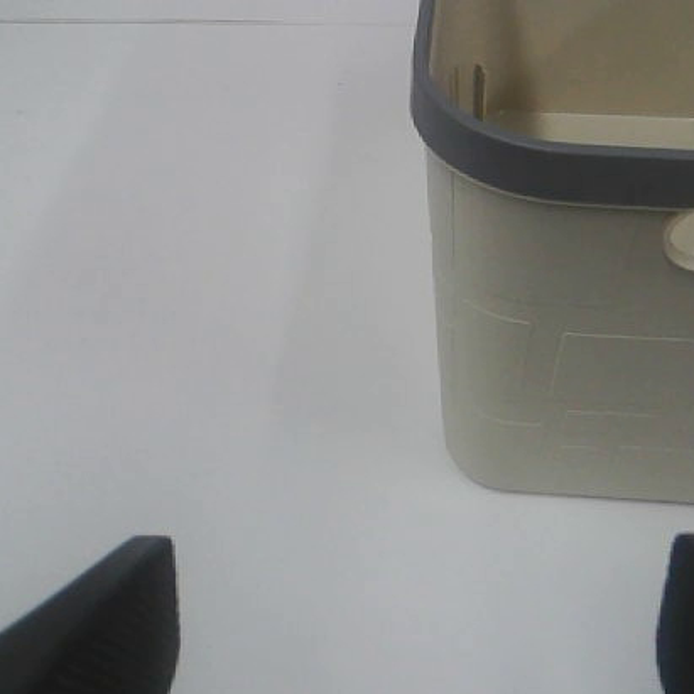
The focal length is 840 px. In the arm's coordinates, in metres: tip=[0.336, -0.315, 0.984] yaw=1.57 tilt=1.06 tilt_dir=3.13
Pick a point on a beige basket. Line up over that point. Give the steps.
Beige basket: at (639, 389)
Going straight down, the gripper lands: below the image
Offset right in the image ~ 0.094 m
Offset up in the image ~ 0.151 m
Image right, in the arm's axes = (cos(yaw), sin(yaw)) = (cos(1.57), sin(1.57)) = (0.001, 1.000)
Image up, in the arm's axes = (-sin(yaw), cos(yaw)) = (-1.000, 0.001)
Move = offset right * image right + offset up * image up = 0.094 * (0.001, 1.000) + 0.151 * (-1.000, 0.001) = (-0.151, 0.094) m
Target = tip + move = (0.336, -0.315) + (-0.151, 0.094) = (0.185, -0.221) m
Length of the move = sqrt((-0.151)**2 + 0.094**2) = 0.178 m
Lined up already (within 0.02 m)? 0.178 >= 0.02, so no
